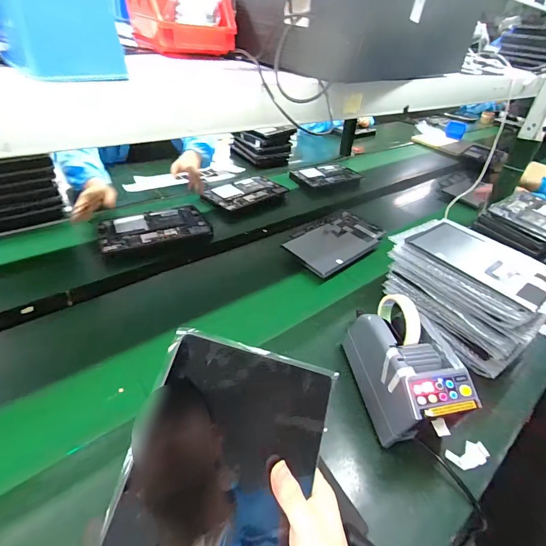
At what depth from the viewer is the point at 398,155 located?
188.5 cm

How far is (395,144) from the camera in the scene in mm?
1973

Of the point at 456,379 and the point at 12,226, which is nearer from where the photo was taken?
the point at 456,379

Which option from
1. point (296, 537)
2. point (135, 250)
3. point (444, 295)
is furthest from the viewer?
point (135, 250)

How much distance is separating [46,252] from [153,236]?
27.6cm

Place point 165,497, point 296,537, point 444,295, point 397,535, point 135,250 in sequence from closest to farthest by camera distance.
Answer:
point 296,537
point 397,535
point 165,497
point 444,295
point 135,250

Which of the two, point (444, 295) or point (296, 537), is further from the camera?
point (444, 295)

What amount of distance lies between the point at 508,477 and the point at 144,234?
3.962ft

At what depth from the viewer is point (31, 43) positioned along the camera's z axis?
0.803 feet

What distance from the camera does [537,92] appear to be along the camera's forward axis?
893mm

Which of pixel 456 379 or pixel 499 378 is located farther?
pixel 499 378

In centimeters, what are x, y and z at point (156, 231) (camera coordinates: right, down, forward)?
(-29.4, -11.1, 88.1)

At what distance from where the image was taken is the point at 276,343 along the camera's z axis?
644 mm

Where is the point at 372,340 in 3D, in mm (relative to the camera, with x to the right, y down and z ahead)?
(163, 106, 531)

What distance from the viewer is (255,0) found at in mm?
422

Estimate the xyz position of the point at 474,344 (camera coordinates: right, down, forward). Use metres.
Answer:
(0.385, 0.135, 0.612)

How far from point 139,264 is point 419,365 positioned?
0.65 m

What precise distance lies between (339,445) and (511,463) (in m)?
0.74

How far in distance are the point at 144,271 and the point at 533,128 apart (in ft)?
3.89

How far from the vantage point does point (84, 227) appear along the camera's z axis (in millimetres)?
938

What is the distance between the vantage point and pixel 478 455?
0.52 meters

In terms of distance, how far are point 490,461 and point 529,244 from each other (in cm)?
56.9

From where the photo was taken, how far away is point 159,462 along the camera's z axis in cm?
56.2
